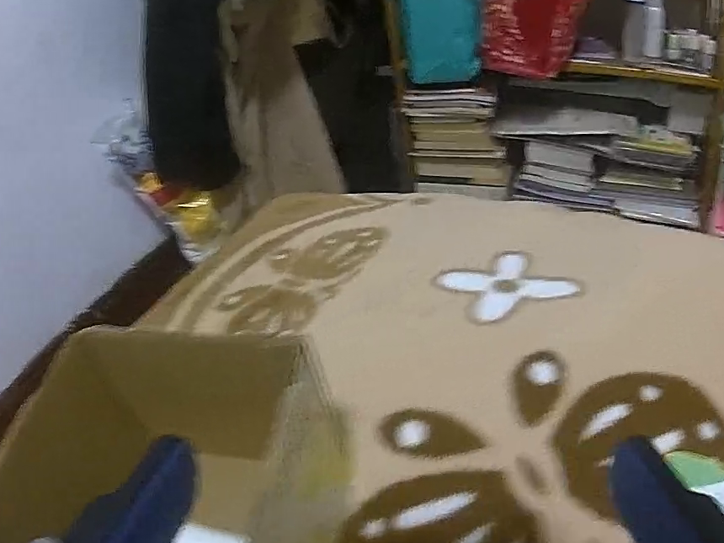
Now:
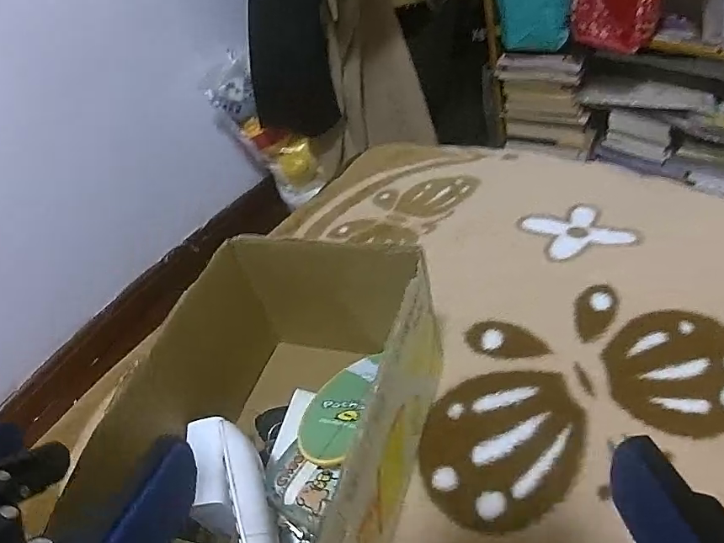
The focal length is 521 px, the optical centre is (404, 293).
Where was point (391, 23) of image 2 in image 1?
[291, 62]
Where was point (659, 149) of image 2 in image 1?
[582, 178]
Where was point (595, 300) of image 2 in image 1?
[536, 371]
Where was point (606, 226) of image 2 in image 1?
[540, 275]
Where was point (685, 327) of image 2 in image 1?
[649, 393]
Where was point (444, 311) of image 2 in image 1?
[349, 401]
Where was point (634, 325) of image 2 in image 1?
[586, 398]
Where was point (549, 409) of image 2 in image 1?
[492, 519]
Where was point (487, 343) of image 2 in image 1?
[408, 439]
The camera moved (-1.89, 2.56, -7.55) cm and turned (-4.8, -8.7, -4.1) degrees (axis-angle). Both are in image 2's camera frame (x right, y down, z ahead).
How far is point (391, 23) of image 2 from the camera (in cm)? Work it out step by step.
In image 1: (291, 62)
Lens distortion: too large to triangulate
Estimated depth ≈ 103.6 cm
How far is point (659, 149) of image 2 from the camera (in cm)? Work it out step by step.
In image 1: (582, 178)
Lens distortion: too large to triangulate
Estimated depth ≈ 104.4 cm
